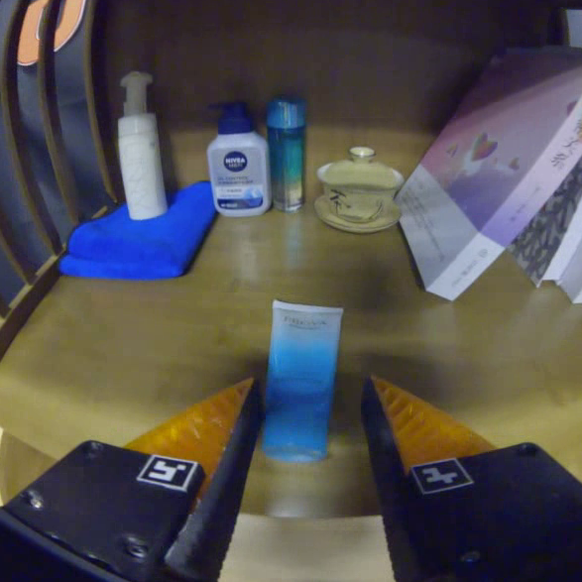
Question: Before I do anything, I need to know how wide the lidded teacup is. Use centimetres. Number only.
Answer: 6.9

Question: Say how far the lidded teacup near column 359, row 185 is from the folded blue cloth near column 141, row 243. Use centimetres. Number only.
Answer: 20.1

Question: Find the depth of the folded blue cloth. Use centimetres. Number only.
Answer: 24.6

